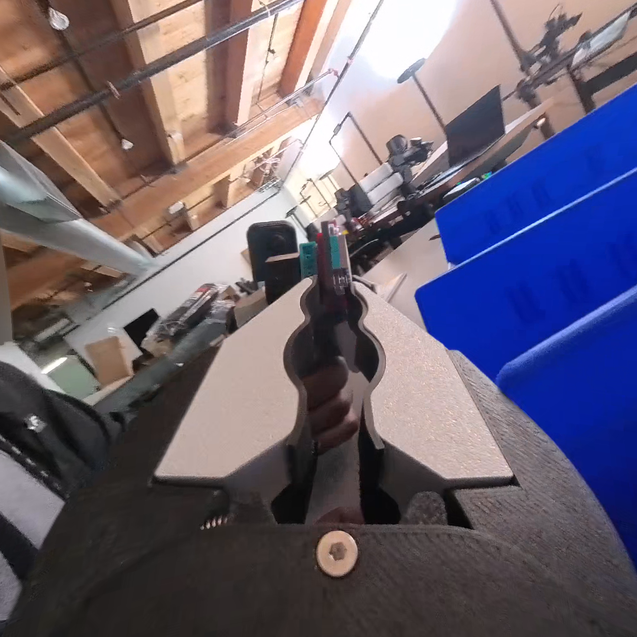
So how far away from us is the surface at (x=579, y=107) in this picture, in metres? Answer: 2.966
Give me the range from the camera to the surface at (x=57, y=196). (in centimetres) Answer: 325.2
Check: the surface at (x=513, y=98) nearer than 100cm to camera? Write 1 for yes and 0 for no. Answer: 0
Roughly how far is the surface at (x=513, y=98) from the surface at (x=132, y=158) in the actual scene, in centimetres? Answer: 479.2
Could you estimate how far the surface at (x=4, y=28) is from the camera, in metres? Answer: 2.632
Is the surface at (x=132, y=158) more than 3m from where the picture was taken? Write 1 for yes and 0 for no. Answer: 1
